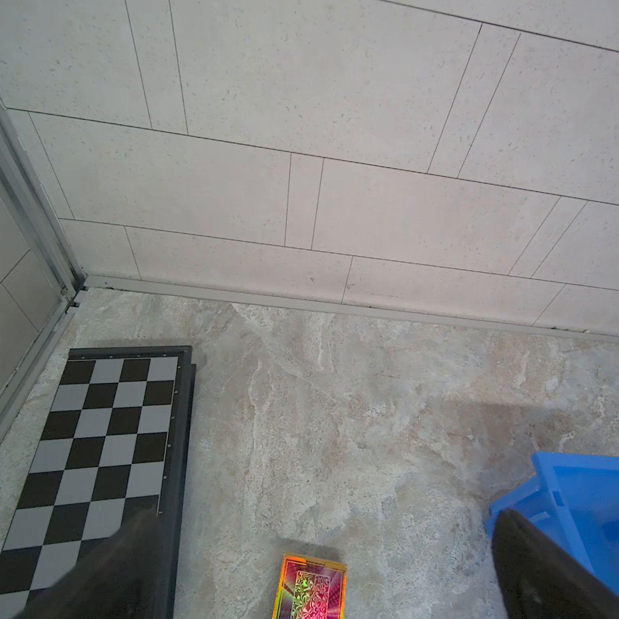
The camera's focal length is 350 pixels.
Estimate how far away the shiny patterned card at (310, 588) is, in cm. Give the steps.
Physical span ≈ 5.5 cm
Edge pixels: (278, 586), (344, 592)
Apparent span = √((344 - 278)² + (592 - 586)²) = 66 px
Depth = focal length × physical span / apparent span = 350 × 5.5 / 66 = 29.2 cm
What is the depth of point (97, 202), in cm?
42.0
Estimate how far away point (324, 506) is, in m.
0.344
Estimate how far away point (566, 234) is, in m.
0.439
